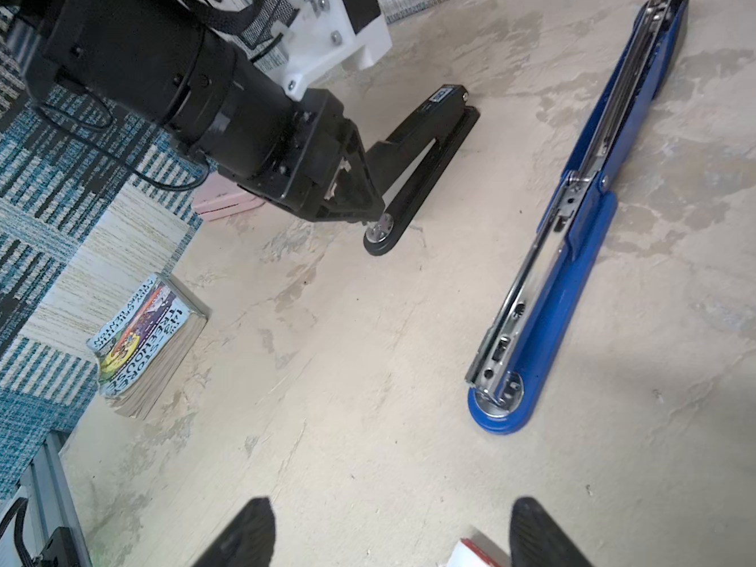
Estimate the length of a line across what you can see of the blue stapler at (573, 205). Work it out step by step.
True size ≈ 3.8 cm
Endpoints: (552, 196), (611, 221)
Size in pixels = √((611 - 552)² + (221 - 196)²) = 64 px
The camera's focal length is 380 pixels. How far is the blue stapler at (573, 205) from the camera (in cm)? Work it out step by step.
Depth = focal length × true size / size in pixels = 380 × 3.8 / 64 = 22.6 cm
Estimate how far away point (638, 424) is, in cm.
18.1
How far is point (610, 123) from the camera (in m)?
0.23
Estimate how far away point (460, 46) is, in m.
0.41
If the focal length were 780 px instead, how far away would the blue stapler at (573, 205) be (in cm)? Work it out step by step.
Depth = focal length × true size / size in pixels = 780 × 3.8 / 64 = 46.3 cm
